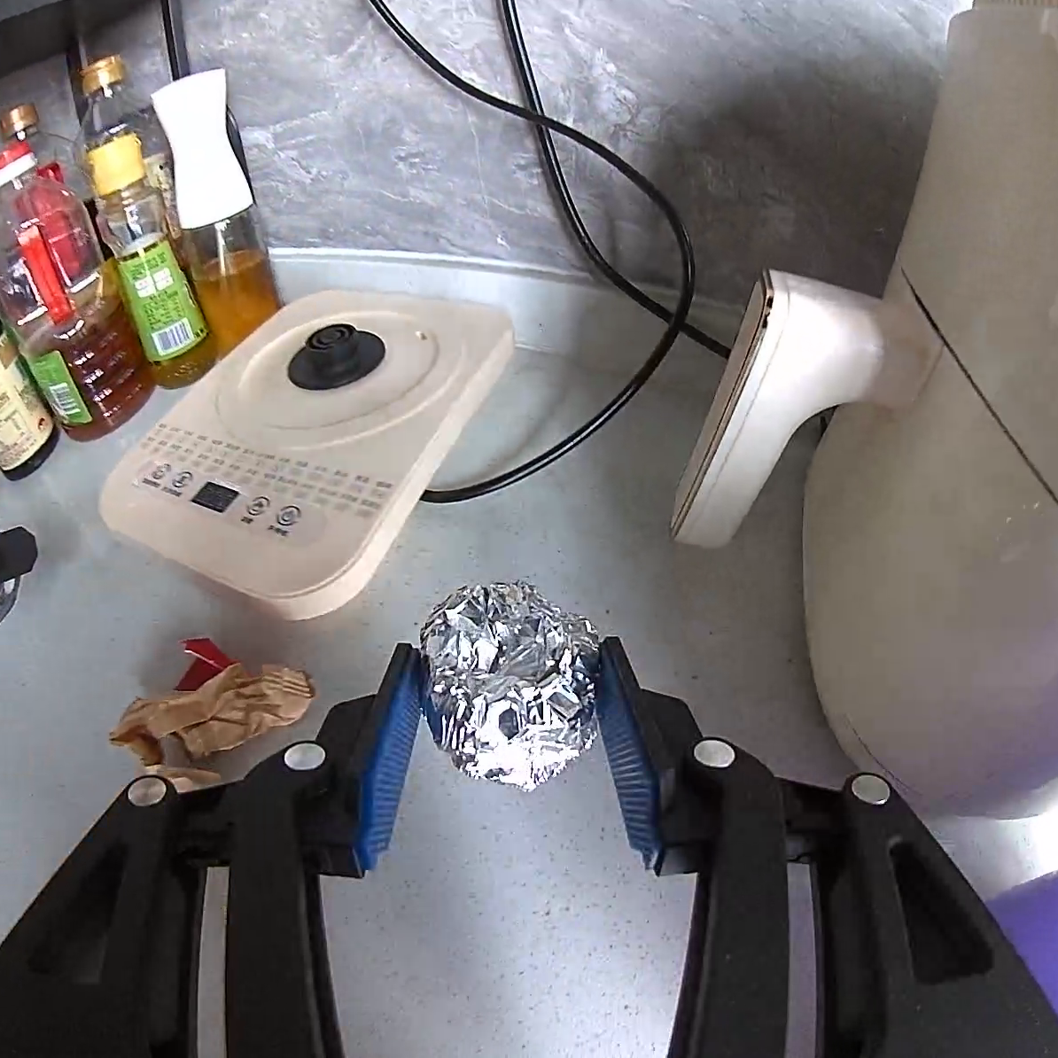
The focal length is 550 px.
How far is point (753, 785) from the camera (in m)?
0.065
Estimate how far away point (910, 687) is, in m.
0.123
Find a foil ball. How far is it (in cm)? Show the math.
Position in the image: (511, 664)
Edges: (425, 686), (595, 686)
Size in pixels = 595 - 425 = 170 px
Real size: about 3.5 cm
Distance = focal length * real size / size in pixels = 550 * 3.5 / 170 = 11.3 cm
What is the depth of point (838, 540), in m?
0.169
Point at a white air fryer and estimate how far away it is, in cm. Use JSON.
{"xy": [929, 535], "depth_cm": 11.4}
